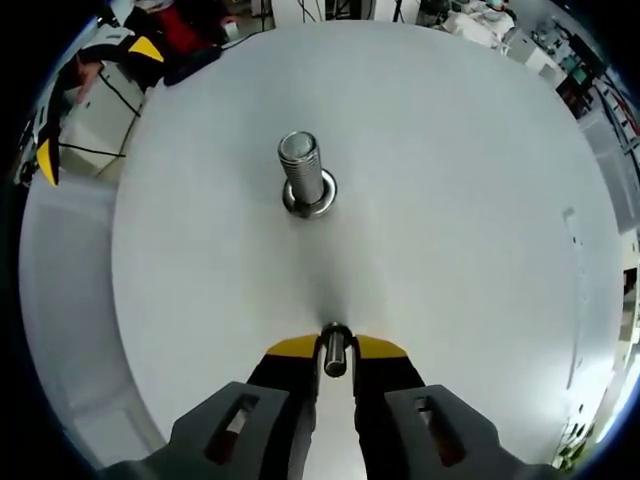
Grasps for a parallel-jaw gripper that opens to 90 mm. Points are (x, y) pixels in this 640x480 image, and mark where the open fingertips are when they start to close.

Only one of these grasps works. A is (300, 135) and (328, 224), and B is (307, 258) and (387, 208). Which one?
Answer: A

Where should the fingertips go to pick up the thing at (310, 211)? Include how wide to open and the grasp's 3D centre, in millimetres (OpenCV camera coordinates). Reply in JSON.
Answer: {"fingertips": [[270, 188], [339, 170]], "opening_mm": 41, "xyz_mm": [-13, -38, 116]}

